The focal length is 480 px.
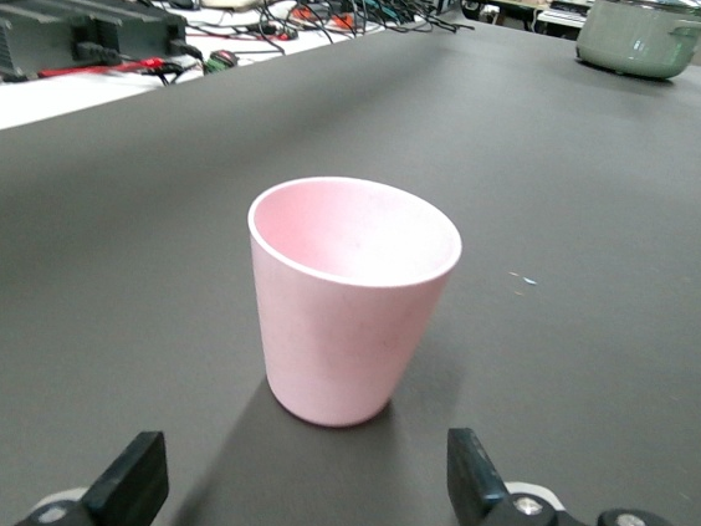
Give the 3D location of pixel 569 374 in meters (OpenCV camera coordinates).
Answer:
(0.110, 0.056, 0.241)

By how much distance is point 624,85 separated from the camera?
99.4cm

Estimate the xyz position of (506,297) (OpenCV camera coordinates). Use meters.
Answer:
(0.093, 0.021, 0.290)

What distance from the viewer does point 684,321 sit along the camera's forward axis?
0.971 feet

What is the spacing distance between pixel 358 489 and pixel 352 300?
0.252 ft

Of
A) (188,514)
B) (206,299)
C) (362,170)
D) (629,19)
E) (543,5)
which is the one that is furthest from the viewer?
(543,5)

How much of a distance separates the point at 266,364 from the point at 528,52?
1.22 m

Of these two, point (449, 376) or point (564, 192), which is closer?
point (449, 376)

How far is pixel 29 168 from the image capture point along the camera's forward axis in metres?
0.34

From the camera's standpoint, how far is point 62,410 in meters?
0.18

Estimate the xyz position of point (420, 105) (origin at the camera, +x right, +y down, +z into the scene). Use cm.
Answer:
(9.1, -20.5, 63.4)

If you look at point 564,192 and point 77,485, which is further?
point 564,192

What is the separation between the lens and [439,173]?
442 millimetres

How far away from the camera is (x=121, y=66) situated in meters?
0.60

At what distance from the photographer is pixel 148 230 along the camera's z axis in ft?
0.97

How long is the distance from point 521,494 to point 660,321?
0.18 meters

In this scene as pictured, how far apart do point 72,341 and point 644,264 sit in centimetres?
36.8

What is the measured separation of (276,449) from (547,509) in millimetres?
108

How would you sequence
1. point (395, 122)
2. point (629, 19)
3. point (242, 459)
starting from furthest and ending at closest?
1. point (629, 19)
2. point (395, 122)
3. point (242, 459)

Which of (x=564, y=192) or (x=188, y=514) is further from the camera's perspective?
(x=564, y=192)

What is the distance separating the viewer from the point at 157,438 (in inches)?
5.67

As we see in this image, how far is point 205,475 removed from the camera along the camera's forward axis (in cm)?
16.8

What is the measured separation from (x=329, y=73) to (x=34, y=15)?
1.209 feet
